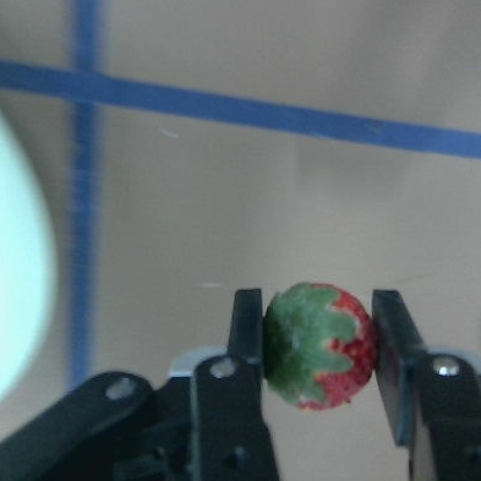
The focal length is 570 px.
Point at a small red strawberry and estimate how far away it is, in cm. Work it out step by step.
Pixel: (318, 328)
Edges: (320, 284), (320, 409)
Apparent size = 409 - 284 = 125 px
Actual size ~ 3.1 cm
Depth = focal length * actual size / apparent size = 570 * 3.1 / 125 = 14.1 cm
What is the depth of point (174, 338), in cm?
23.8
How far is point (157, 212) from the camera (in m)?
0.211
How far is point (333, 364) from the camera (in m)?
0.137
